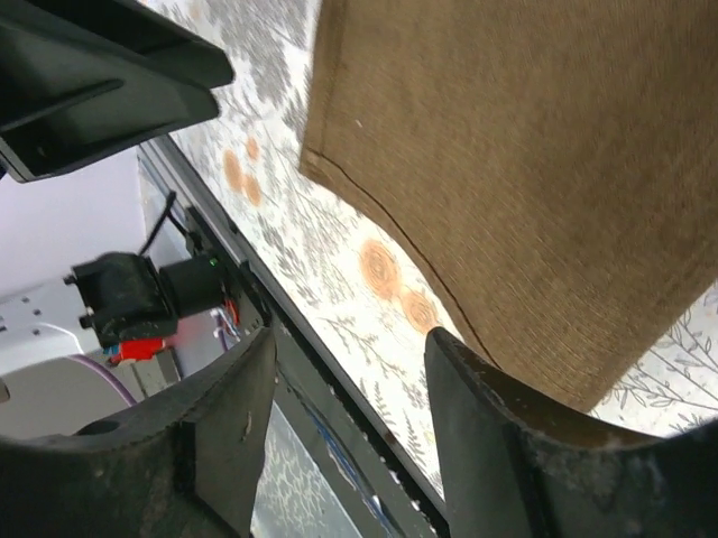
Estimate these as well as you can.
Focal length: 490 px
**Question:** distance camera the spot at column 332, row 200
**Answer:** Looks like 33.7 cm.

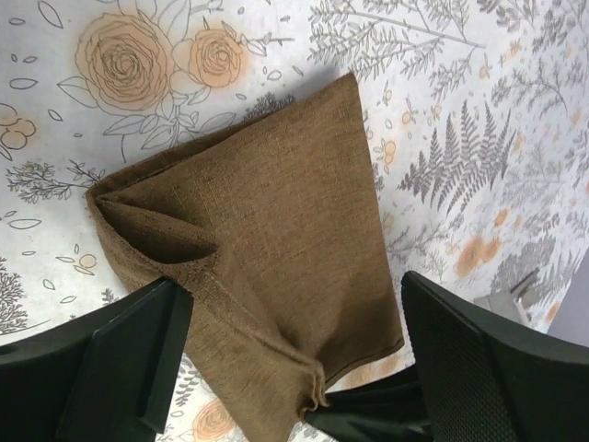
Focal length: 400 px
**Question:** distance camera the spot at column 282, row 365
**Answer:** Looks like 26.3 cm.

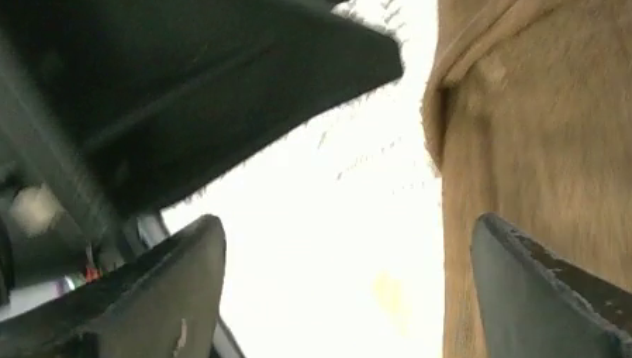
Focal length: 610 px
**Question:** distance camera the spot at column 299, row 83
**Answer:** Looks like 14.3 cm.

